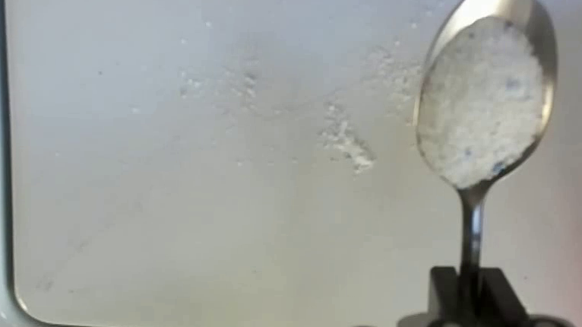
### Before the grasp: does the white powder at [479, 119] fit within a 70 mm grip aperture?
Yes

### Depth reading at the white powder at [479, 119]? Give it in mm. A rough figure will do.
157 mm

